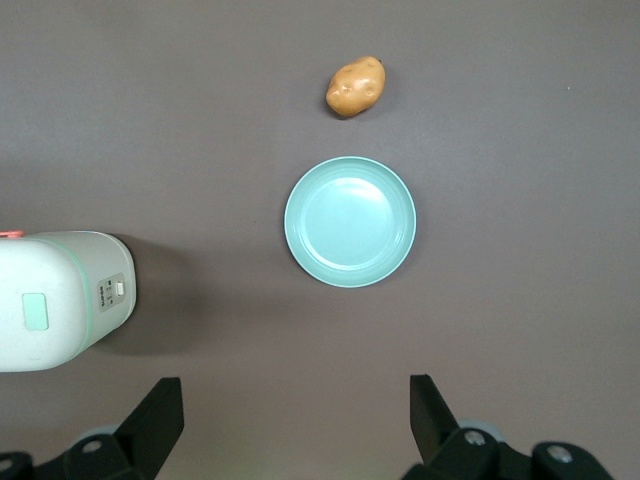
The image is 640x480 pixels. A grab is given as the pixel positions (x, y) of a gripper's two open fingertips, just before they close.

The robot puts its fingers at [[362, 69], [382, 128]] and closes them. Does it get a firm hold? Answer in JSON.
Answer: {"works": false, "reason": "finger_hits_object"}

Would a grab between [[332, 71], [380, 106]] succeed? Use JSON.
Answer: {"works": true}

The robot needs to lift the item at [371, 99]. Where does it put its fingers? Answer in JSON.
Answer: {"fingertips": [[344, 63], [368, 116]]}

